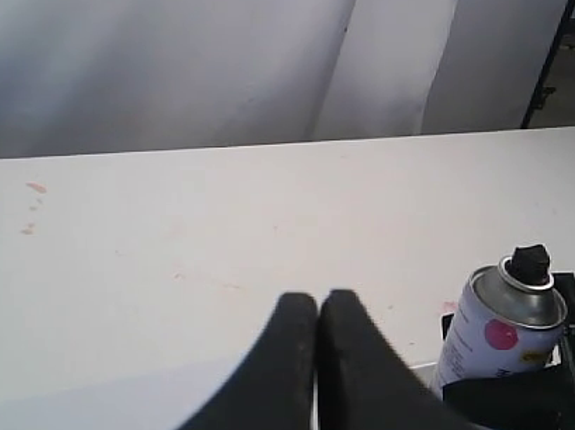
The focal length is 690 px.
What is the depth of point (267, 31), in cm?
90.7
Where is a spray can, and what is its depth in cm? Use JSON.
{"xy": [506, 326], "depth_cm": 37.9}
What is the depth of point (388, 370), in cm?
8.9
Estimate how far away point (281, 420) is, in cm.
7.5
